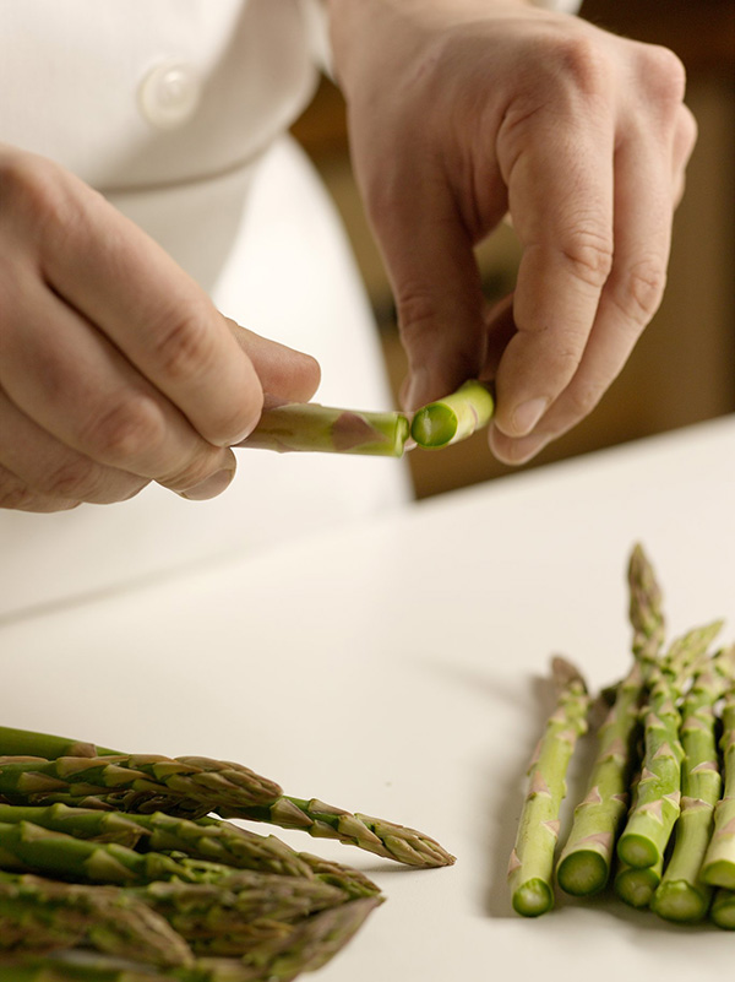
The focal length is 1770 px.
Query: What's the distance to the cut end of asparagus near <452, 417> from the camera position?
Result: From the lens, the cut end of asparagus near <452, 417> is about 52.6 cm away.
Query: What's the length of the vector from the cut end of asparagus near <452, 417> to the green vegetable near <545, 796>?
Result: A straight line from the cut end of asparagus near <452, 417> to the green vegetable near <545, 796> would be 11.4 cm long.
Query: Find the distance between the asparagus spear near <615, 746> and the spot at <673, 840>.
Result: The asparagus spear near <615, 746> and the spot at <673, 840> are 5.3 cm apart.
Query: Tell me how far it is between the spot at <426, 658> and the spot at <385, 837>.
Result: distance from the spot at <426, 658> to the spot at <385, 837> is roughly 14.5 cm
Query: The spot at <426, 658> or the green vegetable near <545, 796>: which one is farther away from the camera?
Result: Out of the spot at <426, 658> and the green vegetable near <545, 796>, the one further from the camera is the spot at <426, 658>.
Query: Let me know the depth of the asparagus spear near <615, 746>.
Result: Relative to the camera, the asparagus spear near <615, 746> sits at a depth of 53.5 cm.
Query: camera to the spot at <673, 840> distance pls
Result: The image puts the spot at <673, 840> at a depth of 48.7 cm.
Query: Estimate how far from the lens the spot at <385, 837> is.
Result: The depth at the spot at <385, 837> is 48.9 cm.
